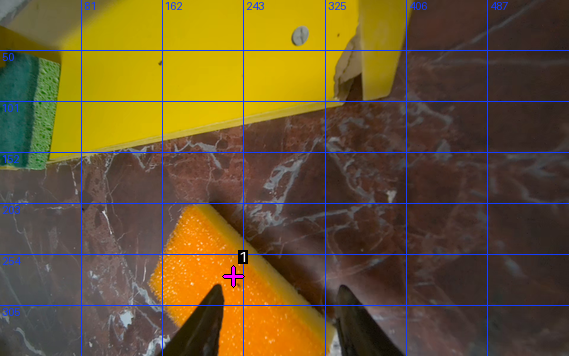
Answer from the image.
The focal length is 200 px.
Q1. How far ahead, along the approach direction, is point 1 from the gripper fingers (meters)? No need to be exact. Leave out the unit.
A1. 0.02

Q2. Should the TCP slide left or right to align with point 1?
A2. left

